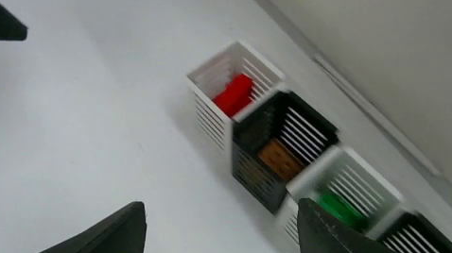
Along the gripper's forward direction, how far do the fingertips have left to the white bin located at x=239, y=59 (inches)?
Approximately 11.4 in.
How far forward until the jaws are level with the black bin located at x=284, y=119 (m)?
I'd say 0.218 m.
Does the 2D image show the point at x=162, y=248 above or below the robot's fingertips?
In the 2D image, the point at x=162, y=248 is below the robot's fingertips.
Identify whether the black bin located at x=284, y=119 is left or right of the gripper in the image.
Confirmed: right.
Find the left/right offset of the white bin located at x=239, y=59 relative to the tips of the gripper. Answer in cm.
1.3 cm to the right, more or less.
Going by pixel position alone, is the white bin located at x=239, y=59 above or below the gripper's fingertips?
The white bin located at x=239, y=59 appears above the gripper's fingertips in the image.
